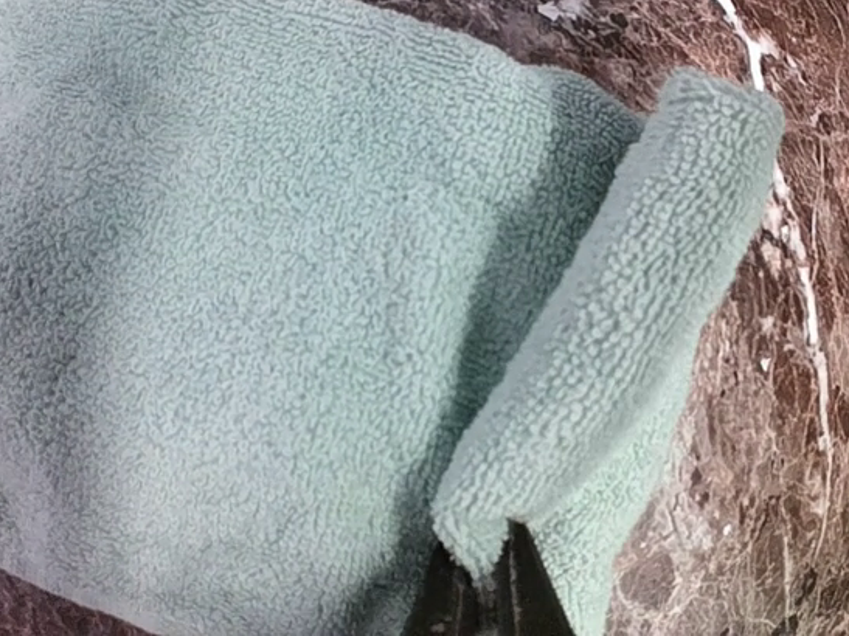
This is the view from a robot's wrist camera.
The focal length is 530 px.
Tell the distance of the fingers tips to the towel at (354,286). (Unit: inches) Answer in a sentence.
Distance from the claw tips to the towel is estimated at 2.2 inches.
